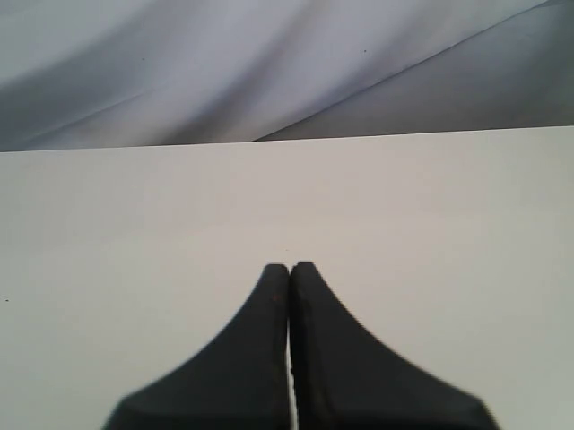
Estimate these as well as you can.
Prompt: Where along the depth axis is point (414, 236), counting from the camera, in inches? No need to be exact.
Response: ~18 inches.

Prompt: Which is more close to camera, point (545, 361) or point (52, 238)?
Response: Point (545, 361).

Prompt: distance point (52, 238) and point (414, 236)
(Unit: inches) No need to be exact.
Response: ~15 inches.

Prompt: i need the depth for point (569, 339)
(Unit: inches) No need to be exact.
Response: ~13 inches.

